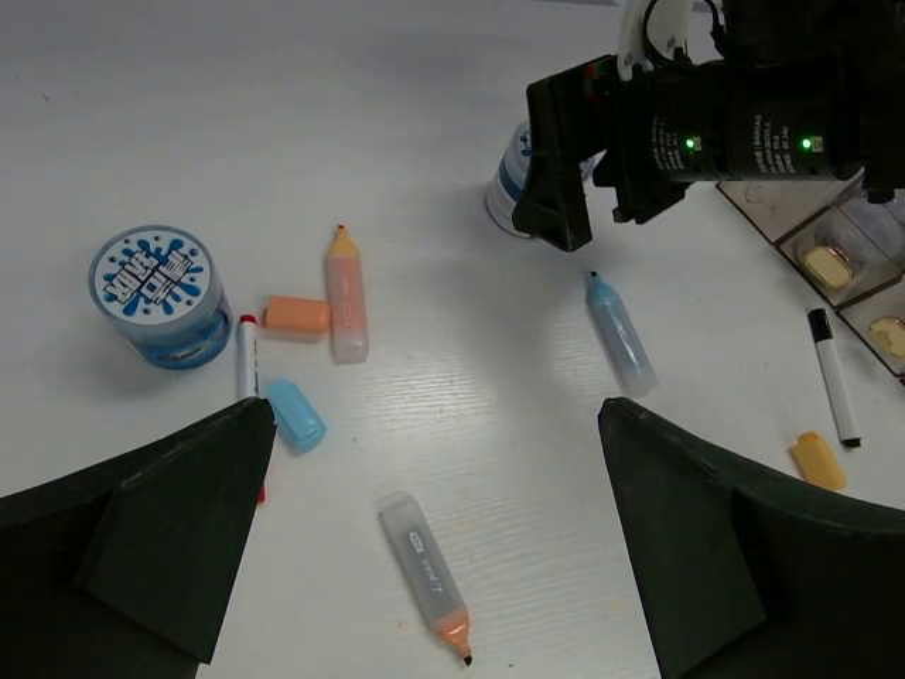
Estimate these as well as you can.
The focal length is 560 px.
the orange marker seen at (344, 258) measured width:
23 mm
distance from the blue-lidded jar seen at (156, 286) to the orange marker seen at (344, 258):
129 mm
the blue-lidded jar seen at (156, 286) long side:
86 mm
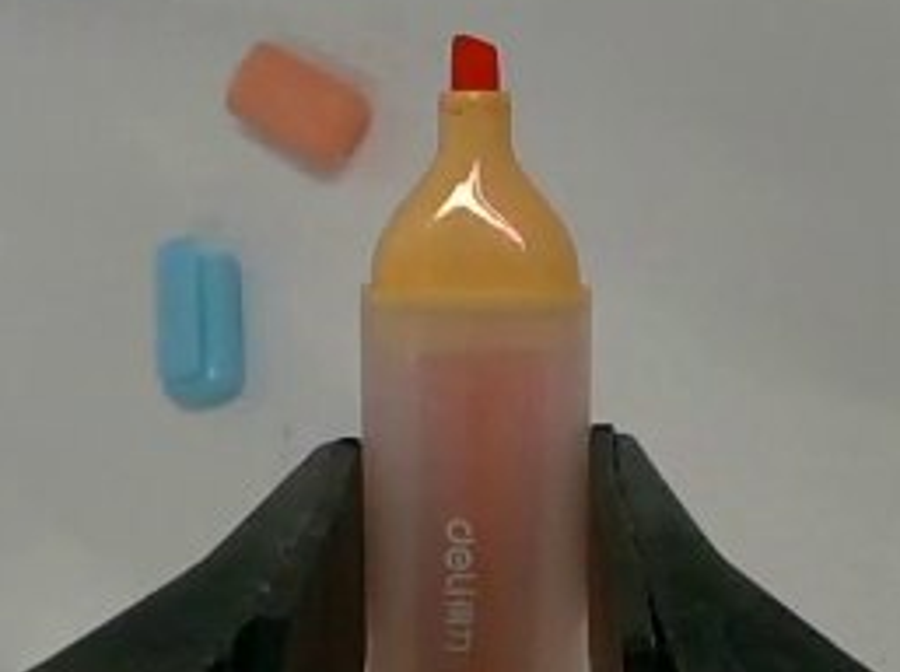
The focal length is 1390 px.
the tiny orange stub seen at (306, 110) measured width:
24 mm
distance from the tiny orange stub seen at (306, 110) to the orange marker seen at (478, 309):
253 mm
